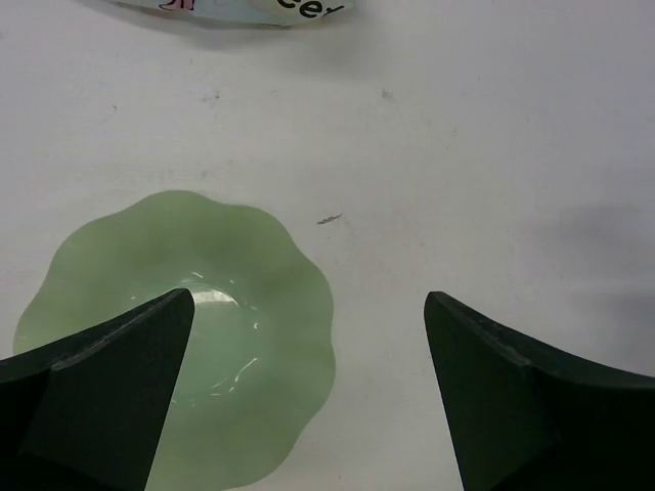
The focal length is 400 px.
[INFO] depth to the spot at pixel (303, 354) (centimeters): 33.6
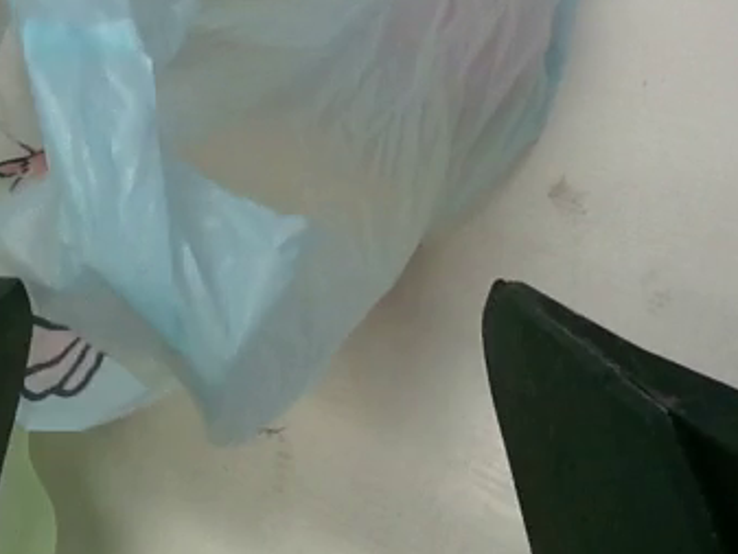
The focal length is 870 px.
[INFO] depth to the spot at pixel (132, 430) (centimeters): 38.3
